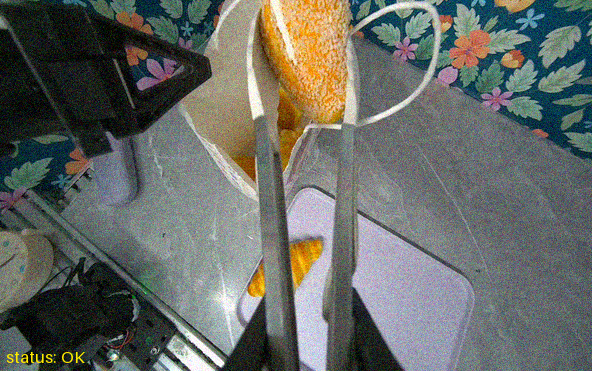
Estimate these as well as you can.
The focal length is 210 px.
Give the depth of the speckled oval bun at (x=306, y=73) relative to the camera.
12.0 cm
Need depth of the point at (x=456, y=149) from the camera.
47.4 cm
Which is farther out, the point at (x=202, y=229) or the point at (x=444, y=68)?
the point at (x=444, y=68)
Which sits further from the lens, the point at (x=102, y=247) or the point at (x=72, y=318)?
the point at (x=102, y=247)
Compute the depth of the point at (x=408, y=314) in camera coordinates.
38.2 cm
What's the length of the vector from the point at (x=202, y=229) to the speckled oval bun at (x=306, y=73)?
39.6 cm
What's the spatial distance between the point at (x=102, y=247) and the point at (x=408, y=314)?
59.7 cm
